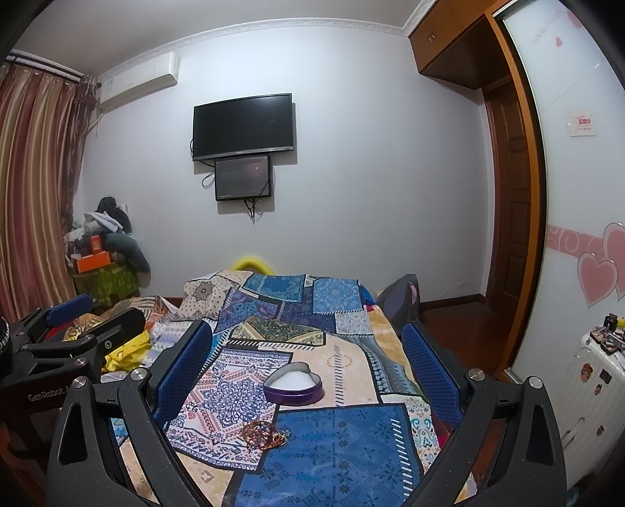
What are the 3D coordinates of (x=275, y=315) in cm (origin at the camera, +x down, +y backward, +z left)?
(21.1, -86.4, 10.6)

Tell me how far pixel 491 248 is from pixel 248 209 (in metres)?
2.096

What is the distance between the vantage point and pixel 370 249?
174.4cm

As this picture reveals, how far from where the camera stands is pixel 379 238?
1.727 metres

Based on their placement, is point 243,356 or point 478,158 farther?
point 478,158

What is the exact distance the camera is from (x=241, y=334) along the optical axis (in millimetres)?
586

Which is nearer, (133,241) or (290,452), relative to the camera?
(290,452)

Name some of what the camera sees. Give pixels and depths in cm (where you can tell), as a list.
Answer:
- cluttered stand (102,265): 126.6 cm
- white suitcase (594,374)
- purple heart-shaped box (294,384): 38.6 cm

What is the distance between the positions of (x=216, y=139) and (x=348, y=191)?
1.008m

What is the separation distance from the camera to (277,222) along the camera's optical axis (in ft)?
5.533

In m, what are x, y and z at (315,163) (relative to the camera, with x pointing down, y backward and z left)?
(-0.661, -1.595, -0.081)

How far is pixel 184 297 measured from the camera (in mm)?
901

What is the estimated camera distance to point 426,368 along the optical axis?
8.7 cm

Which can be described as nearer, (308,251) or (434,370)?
(434,370)

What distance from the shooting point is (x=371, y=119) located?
152.0cm

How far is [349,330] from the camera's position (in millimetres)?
796

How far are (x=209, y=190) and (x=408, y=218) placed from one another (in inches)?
58.77

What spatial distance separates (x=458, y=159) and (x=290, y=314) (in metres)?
1.819
